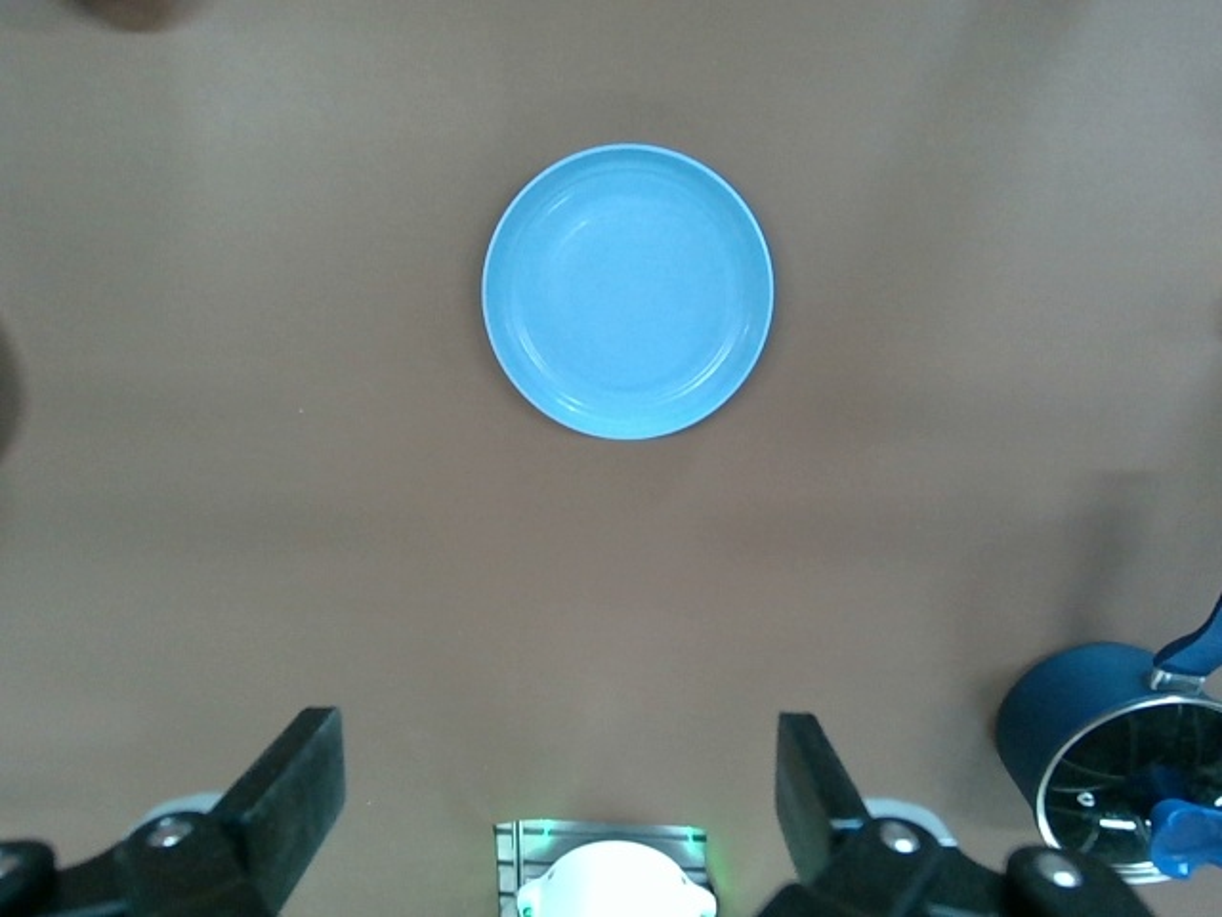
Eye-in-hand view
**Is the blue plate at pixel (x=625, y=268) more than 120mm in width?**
yes

